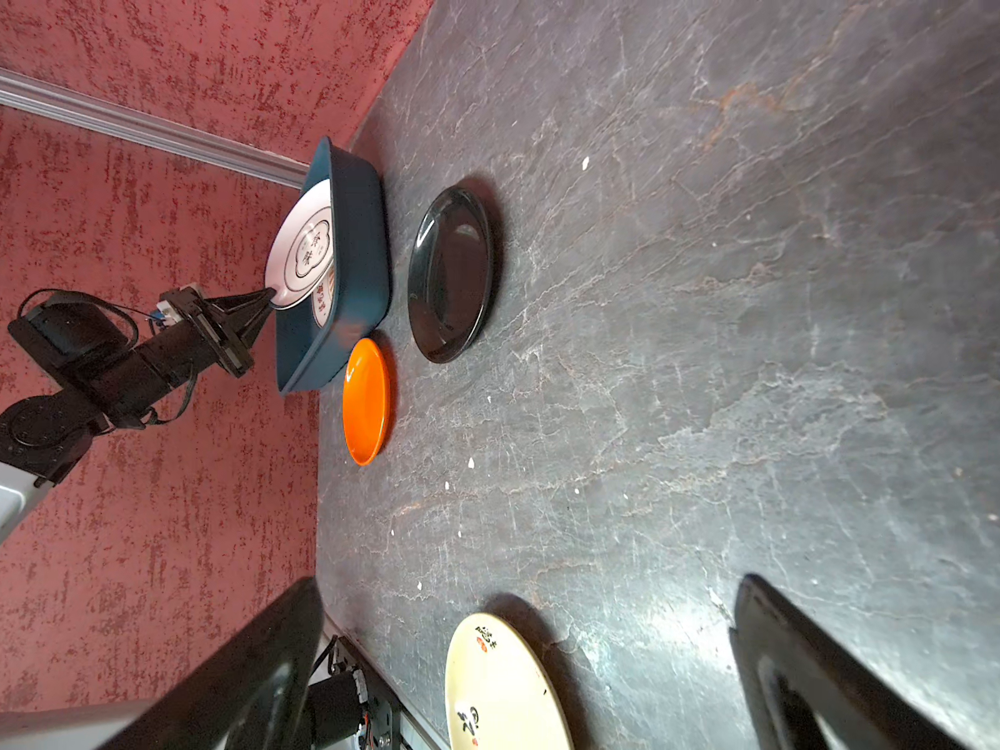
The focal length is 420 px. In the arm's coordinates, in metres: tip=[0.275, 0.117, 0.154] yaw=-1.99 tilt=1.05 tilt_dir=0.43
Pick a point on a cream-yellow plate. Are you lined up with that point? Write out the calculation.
Cream-yellow plate: at (500, 699)
Going straight down, the gripper lands at: (778, 519)
Error right in the image ≈ -0.205 m
Error up in the image ≈ -0.153 m
Image right, in the arm's axes = (cos(yaw), sin(yaw)) = (cos(-1.99), sin(-1.99)) = (-0.407, -0.913)
Image up, in the arm's axes = (-sin(yaw), cos(yaw)) = (0.913, -0.407)
Move = error right × image right + error up × image up = -0.205 × (-0.407, -0.913) + (-0.153) × (0.913, -0.407) = (-0.056, 0.249) m
New position = tip + move = (0.275, 0.117) + (-0.056, 0.249) = (0.219, 0.366) m
Length of the move = √((-0.056)² + 0.249²) = 0.255 m
Lined up (within 0.02 m)? 0.255 ≥ 0.02, so no
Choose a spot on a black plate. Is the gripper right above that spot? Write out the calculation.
Black plate: at (450, 269)
Going straight down, the gripper lands at: (778, 519)
Error right in the image ≈ -0.260 m
Error up in the image ≈ 0.175 m
Image right, in the arm's axes = (cos(yaw), sin(yaw)) = (cos(-1.99), sin(-1.99)) = (-0.407, -0.913)
Image up, in the arm's axes = (-sin(yaw), cos(yaw)) = (0.913, -0.407)
Move = error right × image right + error up × image up = -0.260 × (-0.407, -0.913) + 0.175 × (0.913, -0.407) = (0.266, 0.166) m
New position = tip + move = (0.275, 0.117) + (0.266, 0.166) = (0.541, 0.283) m
Length of the move = √(0.266² + 0.166²) = 0.314 m
Lined up (within 0.02 m)? 0.314 ≥ 0.02, so no
